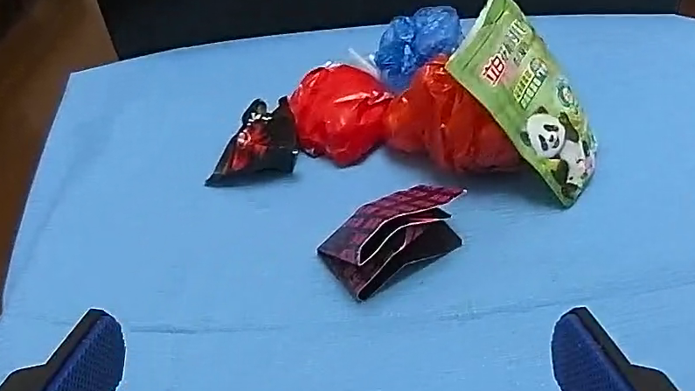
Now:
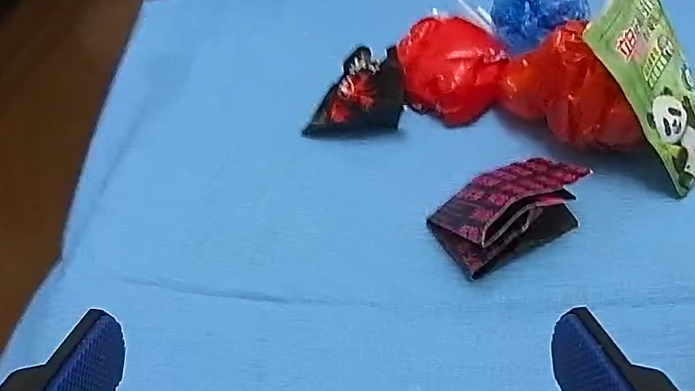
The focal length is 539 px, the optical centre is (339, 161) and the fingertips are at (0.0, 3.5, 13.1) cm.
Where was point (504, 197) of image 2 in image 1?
[379, 221]
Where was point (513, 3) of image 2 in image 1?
[393, 47]
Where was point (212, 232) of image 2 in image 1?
[129, 275]
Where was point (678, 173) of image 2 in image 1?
[560, 185]
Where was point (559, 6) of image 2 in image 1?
[435, 44]
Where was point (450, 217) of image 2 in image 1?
[335, 244]
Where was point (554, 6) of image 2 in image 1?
[430, 45]
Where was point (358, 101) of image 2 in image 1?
[254, 150]
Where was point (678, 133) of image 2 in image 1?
[556, 147]
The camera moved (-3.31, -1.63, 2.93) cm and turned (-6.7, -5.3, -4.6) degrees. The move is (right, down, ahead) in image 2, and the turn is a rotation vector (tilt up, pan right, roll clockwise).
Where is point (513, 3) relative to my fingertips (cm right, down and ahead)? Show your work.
In image 1: (393, 47)
Lens distortion: too large to triangulate
Estimated depth ≈ 32.6 cm
Right of the camera ≈ 11.3 cm
Down from the camera ≈ -10.2 cm
From the fingertips = (right, down, depth) - fingertips = (11.3, -10.2, 32.6) - (0.0, 3.5, 13.1) = (11.3, -13.7, 19.5) cm
Between the fingers? no
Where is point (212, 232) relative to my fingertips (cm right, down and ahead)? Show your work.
In image 1: (129, 275)
Lens distortion: too large to triangulate
Estimated depth ≈ 29.8 cm
Right of the camera ≈ -7.2 cm
Down from the camera ≈ 4.0 cm
From the fingertips = (right, down, depth) - fingertips = (-7.2, 4.0, 29.8) - (0.0, 3.5, 13.1) = (-7.2, 0.5, 16.7) cm
Between the fingers? no
